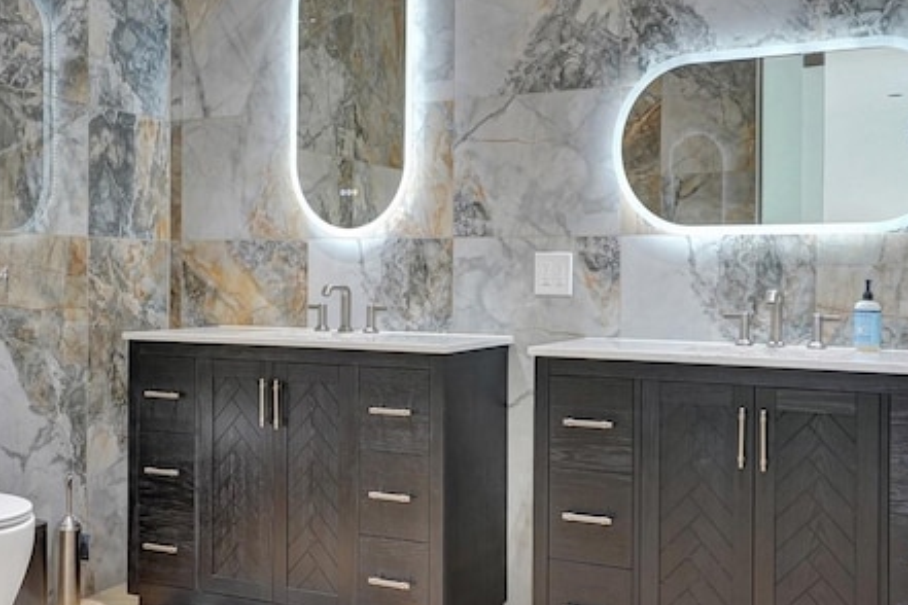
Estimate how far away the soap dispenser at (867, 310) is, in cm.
270.1
